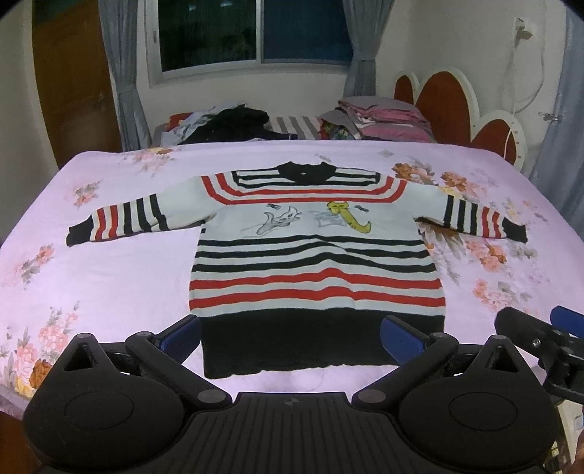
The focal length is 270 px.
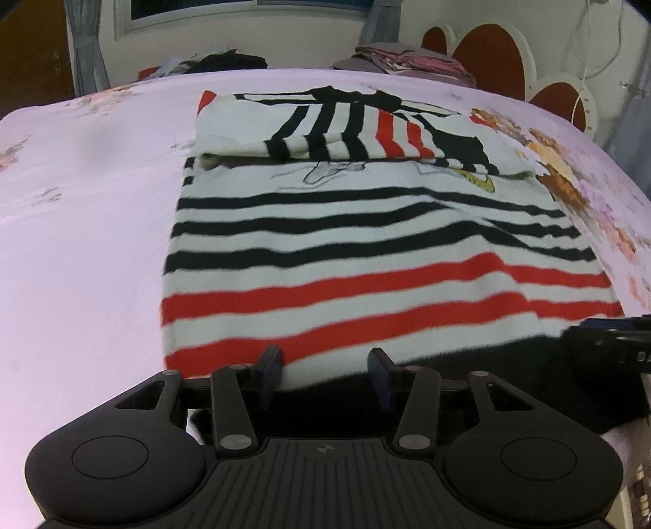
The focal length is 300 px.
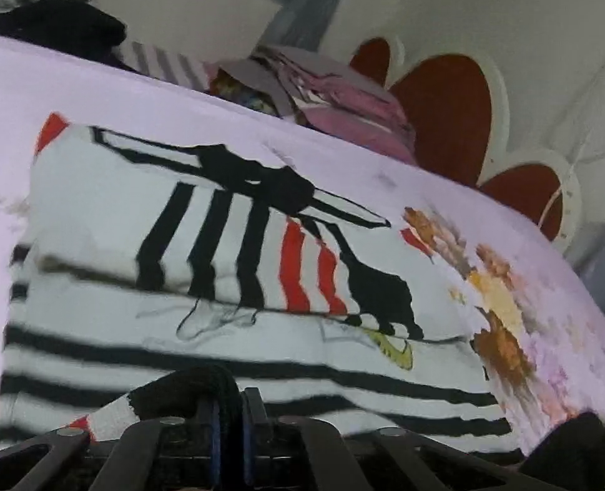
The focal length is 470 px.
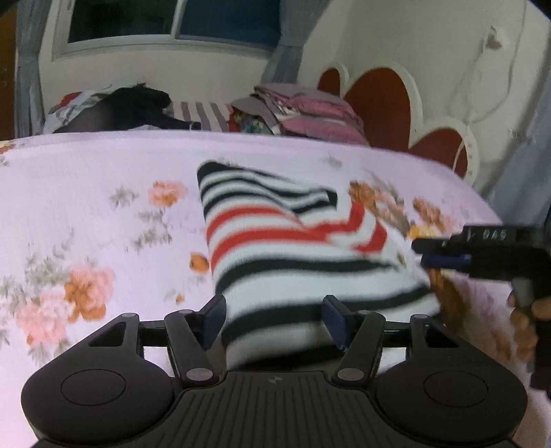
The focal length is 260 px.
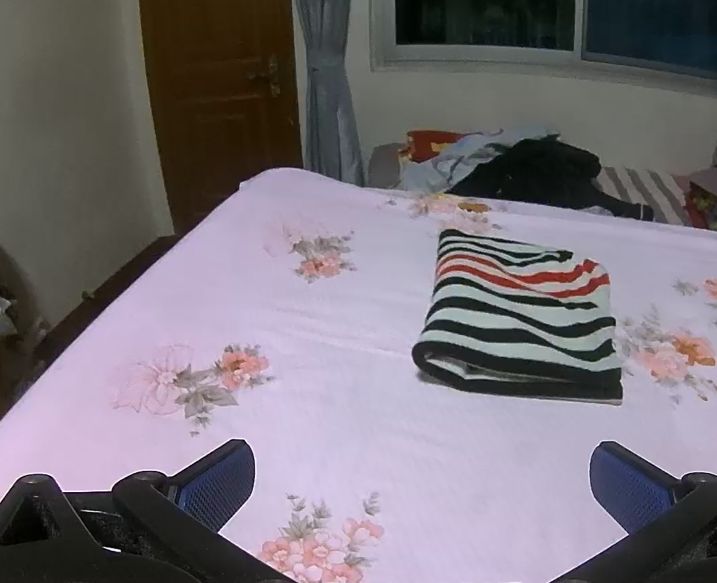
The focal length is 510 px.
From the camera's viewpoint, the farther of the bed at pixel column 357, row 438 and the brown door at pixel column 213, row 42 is the brown door.
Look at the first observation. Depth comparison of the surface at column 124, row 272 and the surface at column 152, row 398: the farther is the surface at column 124, row 272.
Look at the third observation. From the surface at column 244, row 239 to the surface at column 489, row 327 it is 0.363 meters.
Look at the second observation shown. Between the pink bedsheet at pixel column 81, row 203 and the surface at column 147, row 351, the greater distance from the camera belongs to the pink bedsheet at pixel column 81, row 203.
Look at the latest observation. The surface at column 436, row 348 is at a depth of 0.516 meters.
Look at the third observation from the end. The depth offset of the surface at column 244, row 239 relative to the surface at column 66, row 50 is -0.644 meters.
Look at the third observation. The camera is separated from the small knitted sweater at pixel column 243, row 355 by 0.307 meters.
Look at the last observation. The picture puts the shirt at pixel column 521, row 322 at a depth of 0.532 meters.
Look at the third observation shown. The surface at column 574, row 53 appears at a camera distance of 1.290 meters.
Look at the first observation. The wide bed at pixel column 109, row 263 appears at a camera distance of 0.440 meters.
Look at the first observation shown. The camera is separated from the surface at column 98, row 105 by 1.595 meters.
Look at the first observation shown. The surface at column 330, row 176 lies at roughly 0.680 meters from the camera.
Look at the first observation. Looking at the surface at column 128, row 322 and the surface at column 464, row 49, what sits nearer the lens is the surface at column 128, row 322.
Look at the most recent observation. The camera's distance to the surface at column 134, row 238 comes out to 2.562 meters.
